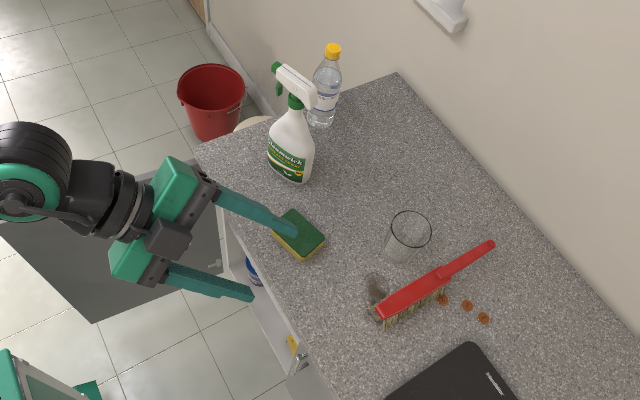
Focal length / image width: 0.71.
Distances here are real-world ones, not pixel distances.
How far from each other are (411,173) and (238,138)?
40.3 cm

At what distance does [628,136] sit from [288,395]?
4.231 ft

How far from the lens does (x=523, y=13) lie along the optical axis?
0.843m

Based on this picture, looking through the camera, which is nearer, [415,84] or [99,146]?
[415,84]

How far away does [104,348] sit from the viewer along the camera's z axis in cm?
158.0

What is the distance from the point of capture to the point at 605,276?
0.919 metres

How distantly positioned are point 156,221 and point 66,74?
6.991 feet

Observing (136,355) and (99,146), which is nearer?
(136,355)

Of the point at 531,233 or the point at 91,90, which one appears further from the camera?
the point at 91,90

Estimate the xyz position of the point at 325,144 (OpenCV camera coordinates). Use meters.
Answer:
(0.013, -0.129, 1.061)

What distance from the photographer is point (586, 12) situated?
746 mm

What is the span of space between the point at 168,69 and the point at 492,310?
6.491ft

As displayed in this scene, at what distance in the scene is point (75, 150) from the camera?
197.8 cm

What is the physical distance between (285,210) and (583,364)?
647 mm

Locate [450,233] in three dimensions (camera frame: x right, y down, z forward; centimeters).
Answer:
(28.0, 7.2, 97.9)

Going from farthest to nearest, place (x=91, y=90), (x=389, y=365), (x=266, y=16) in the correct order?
(x=91, y=90) → (x=266, y=16) → (x=389, y=365)

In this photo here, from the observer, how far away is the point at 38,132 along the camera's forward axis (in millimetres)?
398

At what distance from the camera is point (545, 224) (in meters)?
0.998

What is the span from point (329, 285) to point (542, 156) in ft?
1.666

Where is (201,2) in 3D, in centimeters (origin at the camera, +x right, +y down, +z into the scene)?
(-62.1, -103.5, 239.3)

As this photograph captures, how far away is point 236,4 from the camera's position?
1.994 metres

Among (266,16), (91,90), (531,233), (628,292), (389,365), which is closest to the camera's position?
(389,365)

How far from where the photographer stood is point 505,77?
93.4cm
